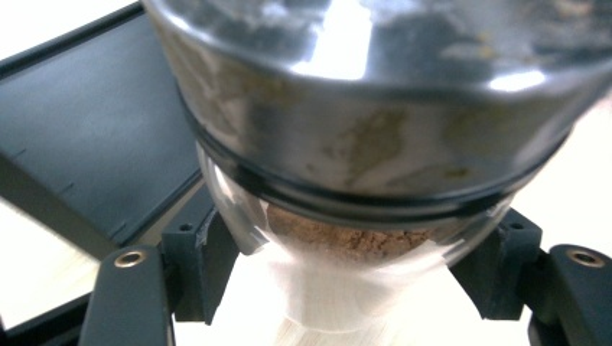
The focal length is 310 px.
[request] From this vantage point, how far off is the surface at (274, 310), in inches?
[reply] 7.0 in.
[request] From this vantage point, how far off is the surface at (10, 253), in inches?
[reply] 7.2 in.
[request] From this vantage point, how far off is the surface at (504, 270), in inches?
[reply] 2.8 in.
